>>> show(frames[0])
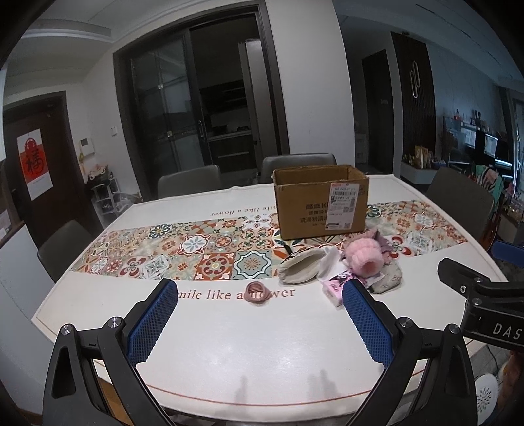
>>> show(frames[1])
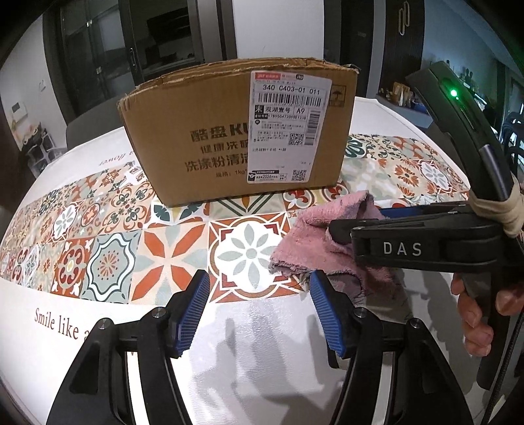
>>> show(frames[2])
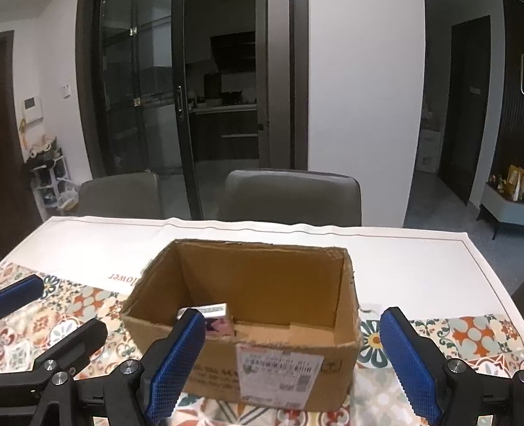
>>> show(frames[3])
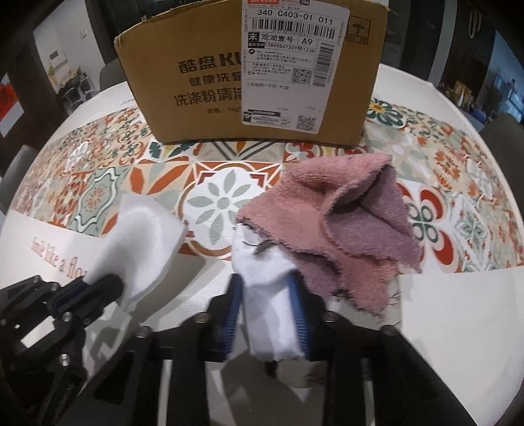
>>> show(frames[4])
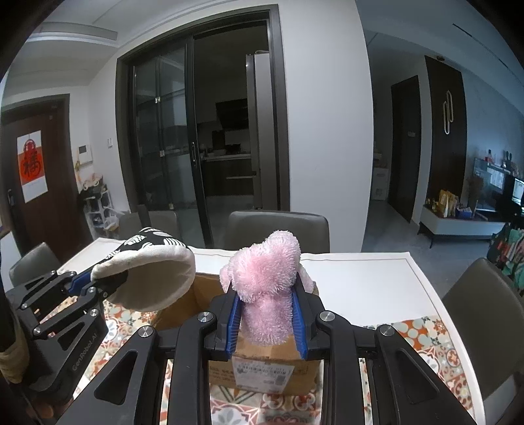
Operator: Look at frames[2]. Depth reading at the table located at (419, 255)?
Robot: The camera's distance to the table located at (419, 255) comes out to 0.51 m.
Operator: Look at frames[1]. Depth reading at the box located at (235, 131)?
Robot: The distance from the camera to the box located at (235, 131) is 0.17 m.
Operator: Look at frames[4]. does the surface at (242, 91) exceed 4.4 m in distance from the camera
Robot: no
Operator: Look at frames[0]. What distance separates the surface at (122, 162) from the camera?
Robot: Looking through the camera, the surface at (122, 162) is about 1.67 m away.
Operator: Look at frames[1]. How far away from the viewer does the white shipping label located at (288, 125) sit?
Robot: By my estimate, the white shipping label located at (288, 125) is 0.17 m from the camera.
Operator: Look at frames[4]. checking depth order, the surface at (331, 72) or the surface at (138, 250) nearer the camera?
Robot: Comparing how far the surface at (331, 72) and the surface at (138, 250) are from the camera, the nearer is the surface at (138, 250).
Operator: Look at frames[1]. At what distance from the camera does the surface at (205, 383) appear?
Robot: By my estimate, the surface at (205, 383) is 0.12 m from the camera.
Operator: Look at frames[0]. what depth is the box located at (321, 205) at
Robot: The camera depth at the box located at (321, 205) is 0.46 m.
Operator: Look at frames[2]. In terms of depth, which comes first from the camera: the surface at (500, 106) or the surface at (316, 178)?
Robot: In the comparison between the surface at (500, 106) and the surface at (316, 178), the closer to the camera is the surface at (316, 178).
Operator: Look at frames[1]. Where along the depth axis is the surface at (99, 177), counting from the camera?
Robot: The surface at (99, 177) has a depth from the camera of 0.32 m.
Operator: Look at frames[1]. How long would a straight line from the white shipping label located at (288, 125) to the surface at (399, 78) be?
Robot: The estimated distance from the surface at (399, 78) to the white shipping label located at (288, 125) is 2.76 m.
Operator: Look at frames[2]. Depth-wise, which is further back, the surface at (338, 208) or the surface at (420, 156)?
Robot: Looking at the surface at (338, 208) and the surface at (420, 156), the one further back is the surface at (420, 156).
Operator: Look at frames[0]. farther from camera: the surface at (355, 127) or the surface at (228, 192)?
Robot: Comparing how far the surface at (355, 127) and the surface at (228, 192) are from the camera, the farther is the surface at (355, 127).
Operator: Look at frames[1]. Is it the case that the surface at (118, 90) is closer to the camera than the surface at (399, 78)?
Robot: no
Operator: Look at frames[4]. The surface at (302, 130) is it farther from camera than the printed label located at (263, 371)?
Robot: yes
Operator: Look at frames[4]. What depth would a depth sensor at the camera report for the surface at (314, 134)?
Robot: Along the camera's viewing axis, the surface at (314, 134) is 1.18 m out.
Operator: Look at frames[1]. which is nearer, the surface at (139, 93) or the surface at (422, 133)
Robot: Of the surface at (139, 93) and the surface at (422, 133), the shallower in depth is the surface at (139, 93).
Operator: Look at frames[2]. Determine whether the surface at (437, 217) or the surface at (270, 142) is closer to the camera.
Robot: Looking at the surface at (437, 217) and the surface at (270, 142), the camera sits closer to the surface at (270, 142).
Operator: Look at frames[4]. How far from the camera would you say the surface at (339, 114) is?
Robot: The surface at (339, 114) is at a depth of 1.09 m.
